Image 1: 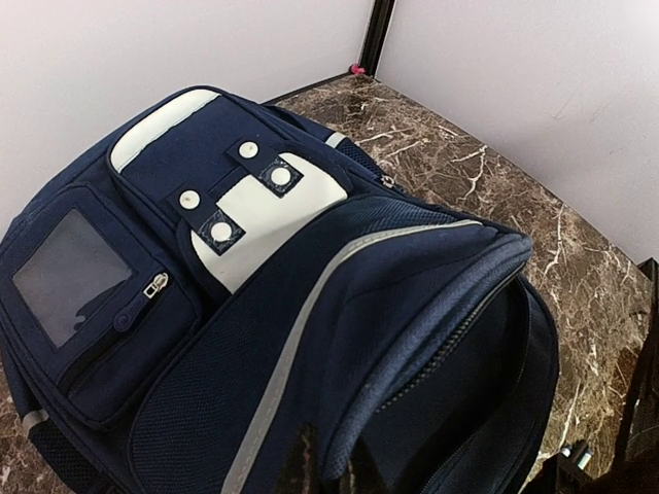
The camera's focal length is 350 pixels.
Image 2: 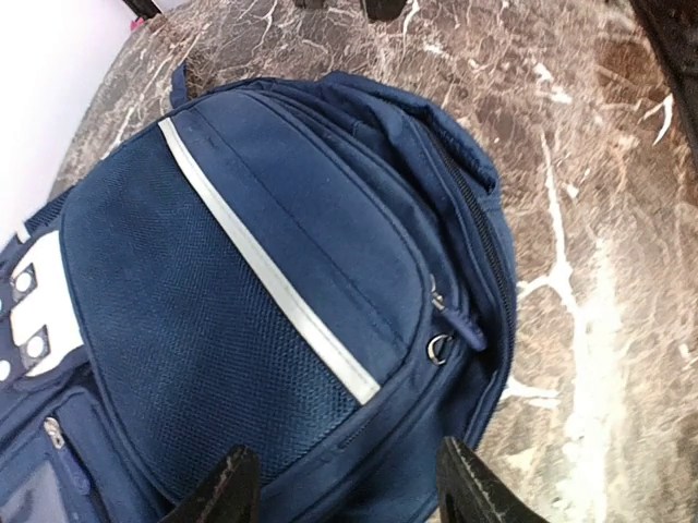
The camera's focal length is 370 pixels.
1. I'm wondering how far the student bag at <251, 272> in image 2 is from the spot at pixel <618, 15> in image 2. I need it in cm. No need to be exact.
38 centimeters
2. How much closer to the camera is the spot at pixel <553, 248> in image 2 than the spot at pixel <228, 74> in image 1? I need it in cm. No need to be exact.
27 centimeters
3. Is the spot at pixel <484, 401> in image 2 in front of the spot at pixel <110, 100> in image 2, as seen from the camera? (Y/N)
Y
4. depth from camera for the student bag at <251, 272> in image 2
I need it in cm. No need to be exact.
16 centimeters
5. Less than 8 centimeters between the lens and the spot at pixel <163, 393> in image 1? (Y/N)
N
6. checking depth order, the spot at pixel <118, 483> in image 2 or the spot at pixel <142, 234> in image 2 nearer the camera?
the spot at pixel <118, 483> in image 2
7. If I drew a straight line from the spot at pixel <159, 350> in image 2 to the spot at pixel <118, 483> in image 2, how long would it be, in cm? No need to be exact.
7 centimeters
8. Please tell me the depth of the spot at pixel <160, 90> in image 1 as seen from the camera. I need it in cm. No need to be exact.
40 centimeters
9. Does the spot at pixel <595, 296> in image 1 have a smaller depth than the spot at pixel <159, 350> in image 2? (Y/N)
N
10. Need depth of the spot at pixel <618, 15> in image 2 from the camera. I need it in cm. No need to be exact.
22 centimeters
